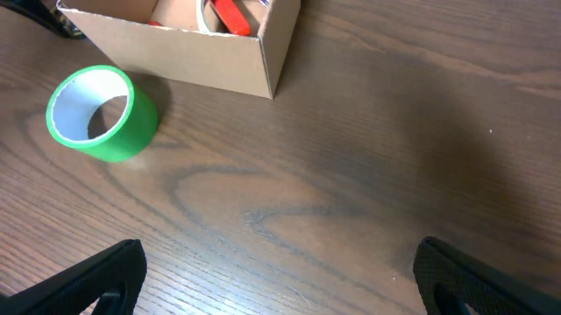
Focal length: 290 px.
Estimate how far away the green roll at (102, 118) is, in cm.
28.2
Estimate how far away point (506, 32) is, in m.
0.317
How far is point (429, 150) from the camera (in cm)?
28.4
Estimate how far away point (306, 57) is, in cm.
32.7
